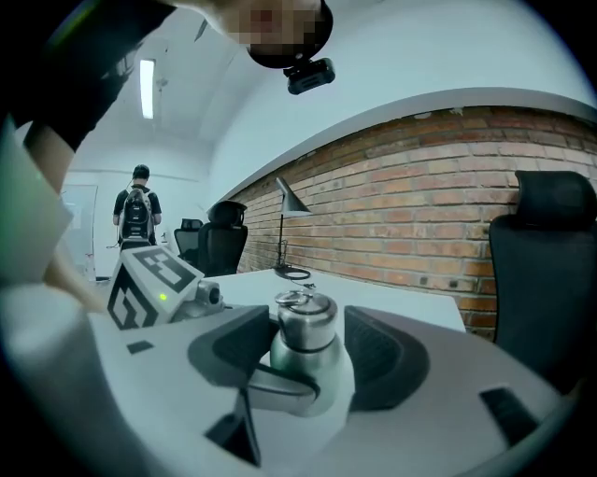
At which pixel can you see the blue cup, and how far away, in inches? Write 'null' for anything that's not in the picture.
null
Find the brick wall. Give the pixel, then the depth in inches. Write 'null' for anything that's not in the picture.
(419, 223), 15.7 in
